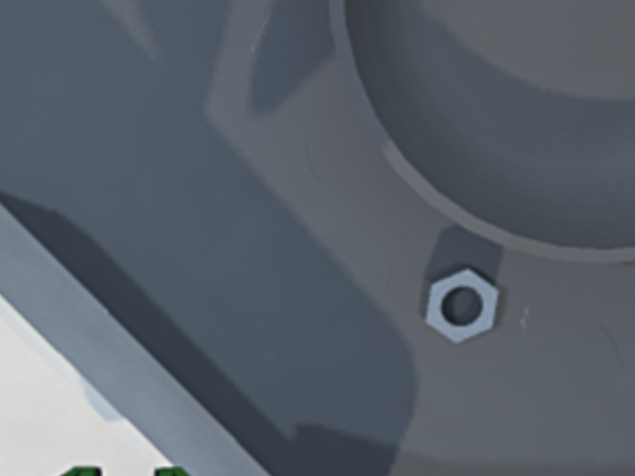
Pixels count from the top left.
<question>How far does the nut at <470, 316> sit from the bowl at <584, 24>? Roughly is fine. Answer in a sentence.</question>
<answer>As the crow flies, the bowl at <584, 24> to the nut at <470, 316> is 7 cm.</answer>
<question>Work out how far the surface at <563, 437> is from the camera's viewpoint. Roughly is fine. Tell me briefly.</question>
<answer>The surface at <563, 437> sits 21 cm from the camera.</answer>
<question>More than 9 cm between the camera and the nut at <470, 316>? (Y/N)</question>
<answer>Y</answer>
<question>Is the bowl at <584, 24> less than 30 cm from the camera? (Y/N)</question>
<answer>Y</answer>
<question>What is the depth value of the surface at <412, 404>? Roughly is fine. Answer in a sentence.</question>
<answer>The image puts the surface at <412, 404> at a depth of 20 cm.</answer>
